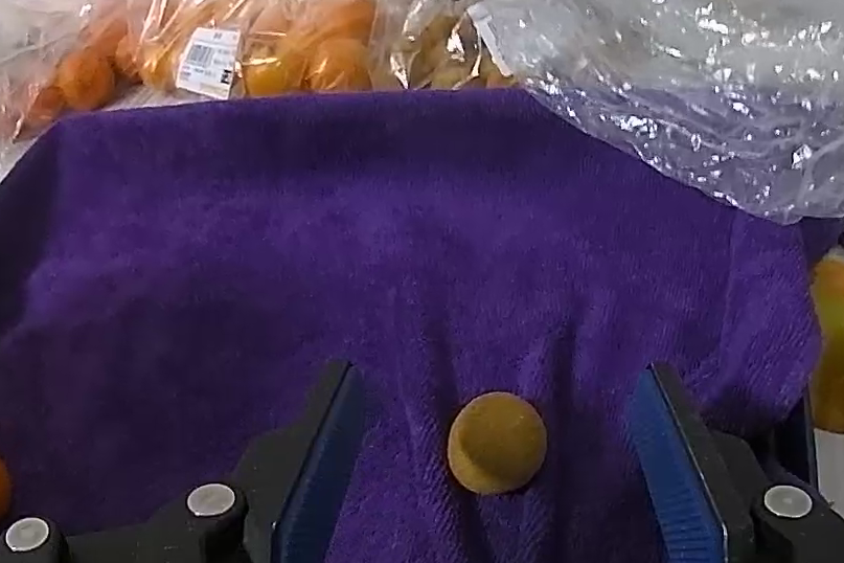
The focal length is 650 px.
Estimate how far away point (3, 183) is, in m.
0.245
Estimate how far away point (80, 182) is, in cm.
26.9
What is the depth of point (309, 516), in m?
0.079
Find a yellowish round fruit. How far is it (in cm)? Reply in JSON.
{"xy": [496, 440], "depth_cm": 14.4}
